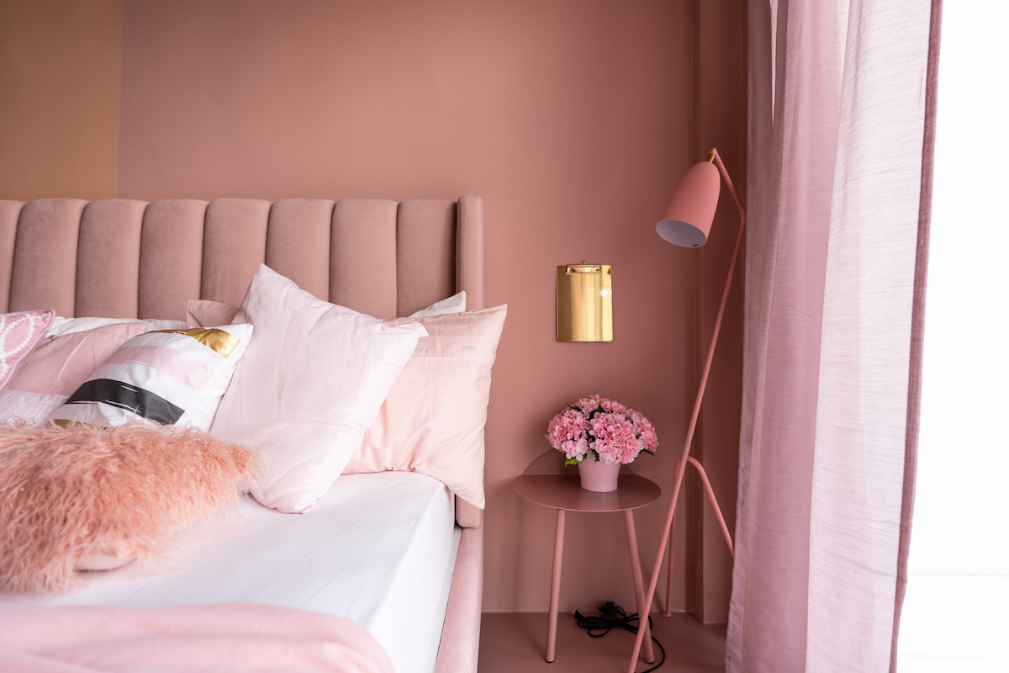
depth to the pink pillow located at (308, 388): 1.24m.
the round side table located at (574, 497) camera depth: 1.62m.
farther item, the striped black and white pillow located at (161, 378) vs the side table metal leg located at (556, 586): The side table metal leg.
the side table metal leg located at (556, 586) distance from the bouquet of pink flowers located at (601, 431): 0.44m.
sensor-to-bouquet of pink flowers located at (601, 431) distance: 1.62m.
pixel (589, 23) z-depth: 1.91m.
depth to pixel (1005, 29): 0.96m.
